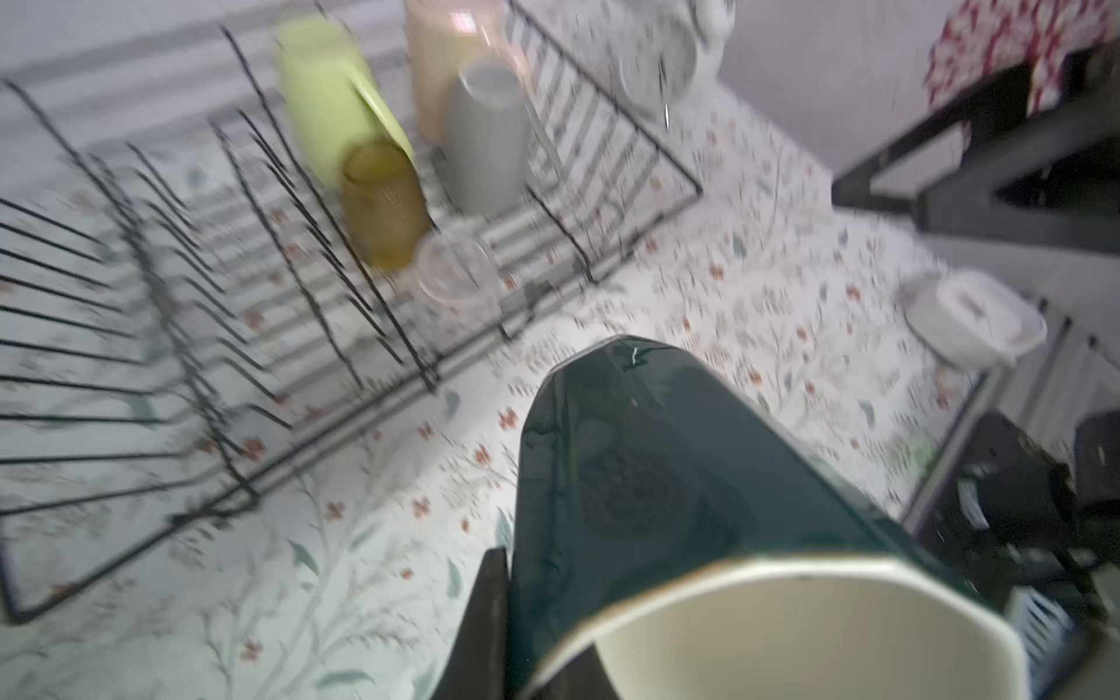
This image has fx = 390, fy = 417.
**Question:** Suppose a pointer is wrongly resting on the white alarm clock instead of the amber tumbler. To fix it, should it slide right or left in the picture?
**Answer:** Left.

**Question:** Working right-to-left across the frame, which of the grey mug and the white alarm clock gets handled last, the grey mug or the white alarm clock?
**Answer:** The grey mug.

**Question:** Suppose you tipped the photo onto its side so its top edge faced right. Which of the white alarm clock or the amber tumbler would sit nearer the left edge?
**Answer:** The amber tumbler.

**Question:** Someone ordered these by distance from the lens, farthest first: the white alarm clock, then the amber tumbler. Is that correct or wrong?
**Answer:** Correct.

